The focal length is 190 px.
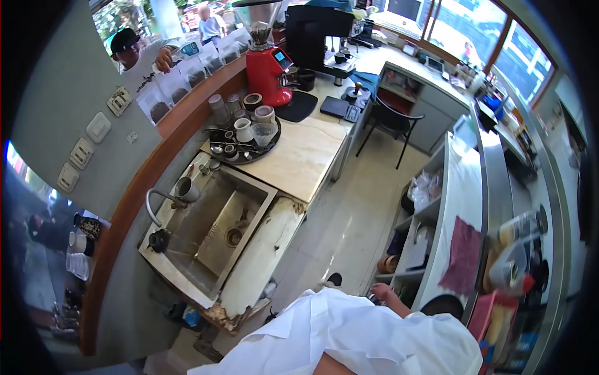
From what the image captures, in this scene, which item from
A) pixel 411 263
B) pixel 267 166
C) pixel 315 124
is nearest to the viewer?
pixel 267 166

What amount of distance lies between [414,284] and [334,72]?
1.370m

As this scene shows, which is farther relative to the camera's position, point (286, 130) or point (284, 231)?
point (286, 130)

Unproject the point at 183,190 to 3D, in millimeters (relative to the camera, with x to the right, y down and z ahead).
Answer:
(-475, -28, 681)

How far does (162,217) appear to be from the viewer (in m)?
0.726

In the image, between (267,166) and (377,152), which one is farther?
(377,152)

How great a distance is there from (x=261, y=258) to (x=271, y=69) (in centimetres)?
79.3

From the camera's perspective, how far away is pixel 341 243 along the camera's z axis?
152.6 centimetres

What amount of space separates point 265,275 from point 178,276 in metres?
0.362

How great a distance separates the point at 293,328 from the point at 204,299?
46.5cm

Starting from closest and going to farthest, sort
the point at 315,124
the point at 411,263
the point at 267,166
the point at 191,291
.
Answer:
the point at 191,291
the point at 267,166
the point at 315,124
the point at 411,263

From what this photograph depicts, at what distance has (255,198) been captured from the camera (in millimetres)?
920

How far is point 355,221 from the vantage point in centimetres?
157.7

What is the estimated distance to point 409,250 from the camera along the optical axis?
1.066 metres

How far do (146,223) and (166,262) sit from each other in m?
0.195

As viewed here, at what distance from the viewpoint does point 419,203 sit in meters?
1.163

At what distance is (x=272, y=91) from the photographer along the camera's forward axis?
83.5 cm

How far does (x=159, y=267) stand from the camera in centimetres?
59.9

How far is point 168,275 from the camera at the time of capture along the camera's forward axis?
1.957ft

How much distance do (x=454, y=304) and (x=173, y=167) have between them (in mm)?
1409

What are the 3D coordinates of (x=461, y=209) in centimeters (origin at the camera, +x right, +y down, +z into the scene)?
(84.5, 6.2, 73.7)

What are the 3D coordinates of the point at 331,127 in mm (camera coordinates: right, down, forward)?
(148, -333, 867)

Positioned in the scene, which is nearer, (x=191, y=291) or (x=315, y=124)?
(x=191, y=291)
